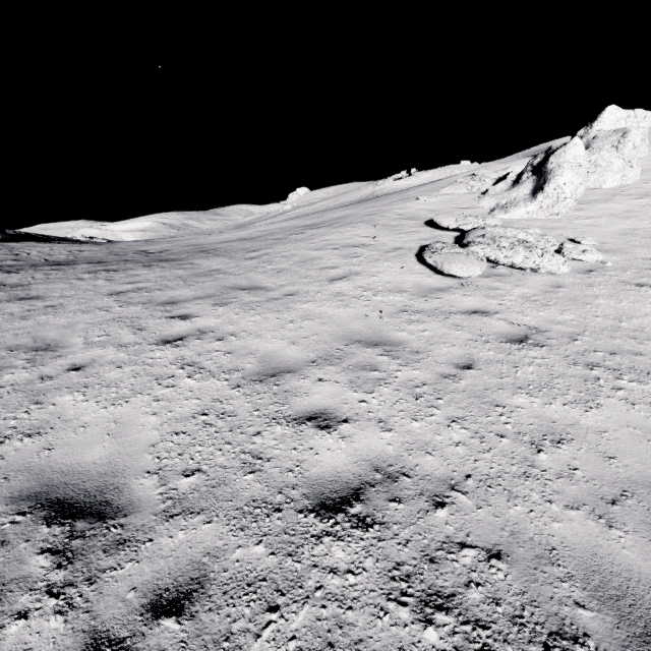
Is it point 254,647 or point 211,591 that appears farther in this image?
point 211,591

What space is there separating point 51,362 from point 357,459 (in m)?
5.17

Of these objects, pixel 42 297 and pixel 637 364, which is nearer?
pixel 637 364

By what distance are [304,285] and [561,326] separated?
5.27 m

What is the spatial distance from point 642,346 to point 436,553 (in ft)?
16.5

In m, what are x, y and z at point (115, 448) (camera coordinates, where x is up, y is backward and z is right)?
(-1.34, -3.55, -2.29)

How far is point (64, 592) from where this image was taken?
229 centimetres

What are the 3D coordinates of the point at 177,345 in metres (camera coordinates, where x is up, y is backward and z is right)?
(-0.34, -5.51, -2.51)

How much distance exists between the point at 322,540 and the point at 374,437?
1221mm

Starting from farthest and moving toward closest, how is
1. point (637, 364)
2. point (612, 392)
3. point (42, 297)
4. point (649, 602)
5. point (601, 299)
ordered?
point (42, 297), point (601, 299), point (637, 364), point (612, 392), point (649, 602)

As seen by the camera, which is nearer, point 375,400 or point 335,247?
point 375,400

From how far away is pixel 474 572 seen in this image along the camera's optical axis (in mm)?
2328

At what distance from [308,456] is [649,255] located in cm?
1049

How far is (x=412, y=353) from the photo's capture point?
502 cm

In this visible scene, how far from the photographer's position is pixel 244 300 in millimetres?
7305

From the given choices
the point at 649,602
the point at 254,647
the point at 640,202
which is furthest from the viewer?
the point at 640,202

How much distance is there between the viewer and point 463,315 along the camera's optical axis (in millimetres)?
6172

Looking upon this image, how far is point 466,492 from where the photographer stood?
2.93 meters

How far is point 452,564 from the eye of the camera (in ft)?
7.82

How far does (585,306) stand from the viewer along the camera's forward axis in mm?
6266

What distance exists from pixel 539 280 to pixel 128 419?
8312 millimetres

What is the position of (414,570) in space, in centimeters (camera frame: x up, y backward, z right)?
(-177, -235, 64)

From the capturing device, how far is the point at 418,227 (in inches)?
470
